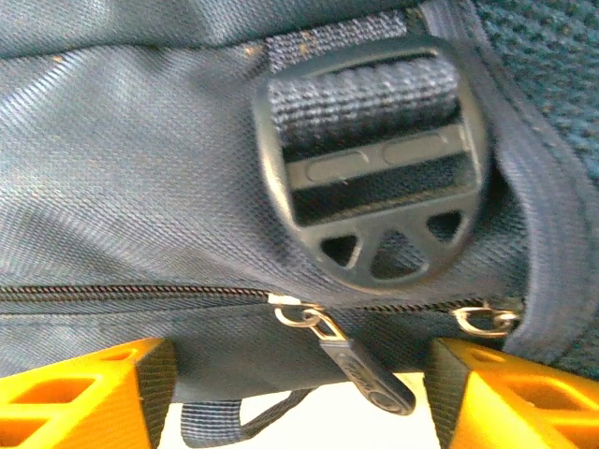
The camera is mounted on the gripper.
For this image, determine the depth of the surface at (369,306). Round it.
Answer: About 0.08 meters.
How far does the camera sit from the surface at (221,170)? Round it.
Answer: About 0.07 meters.
Tell me how far into the scene the surface at (27,296) sits, measured from the camera. Round it.
Answer: About 0.09 meters.
What depth would a depth sensor at the camera report for the surface at (495,299)? Round it.
Answer: About 0.08 meters.
How far back from the lens is the surface at (477,160)? Round it.
Answer: About 0.06 meters.
What depth does the camera see the surface at (459,397) at? Round it.
Answer: About 0.08 meters.
what depth is the surface at (445,319) at
Round it.
Answer: About 0.09 meters.
